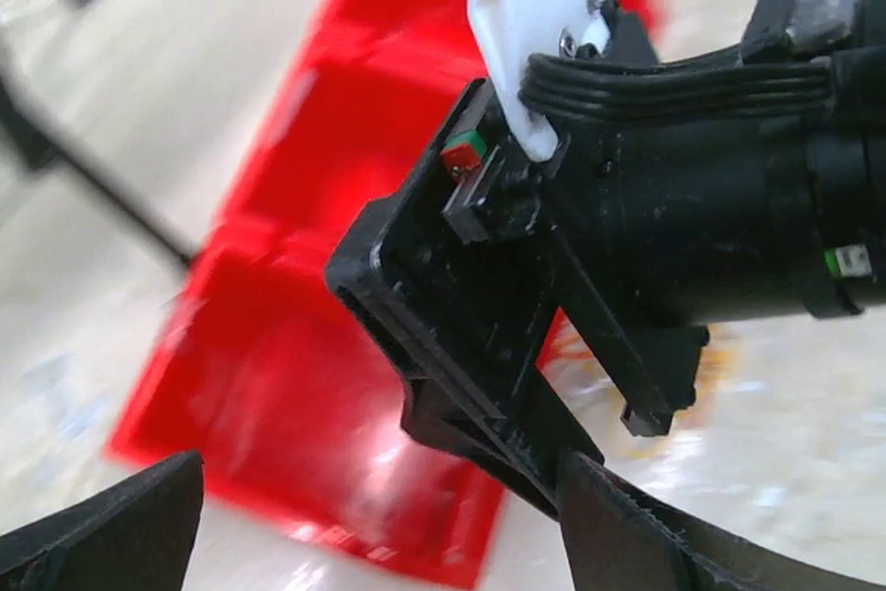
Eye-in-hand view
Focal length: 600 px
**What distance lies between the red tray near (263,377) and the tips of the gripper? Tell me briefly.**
Around 21.6 cm, I'd say.

